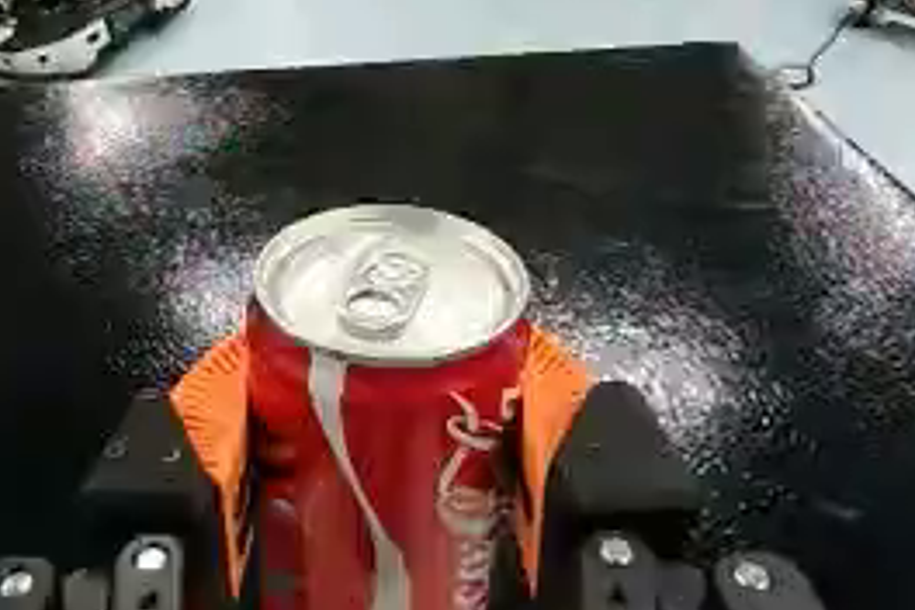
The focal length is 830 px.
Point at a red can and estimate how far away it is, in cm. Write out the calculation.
Location: (393, 303)
Edge pixels: (258, 455), (507, 455)
Apparent span = 507 − 258 = 249 px
Physical span ≈ 4.8 cm
Depth = focal length × physical span / apparent span = 830 × 4.8 / 249 = 16.0 cm
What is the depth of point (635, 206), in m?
0.361
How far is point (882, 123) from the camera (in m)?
2.047
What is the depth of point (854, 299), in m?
0.315
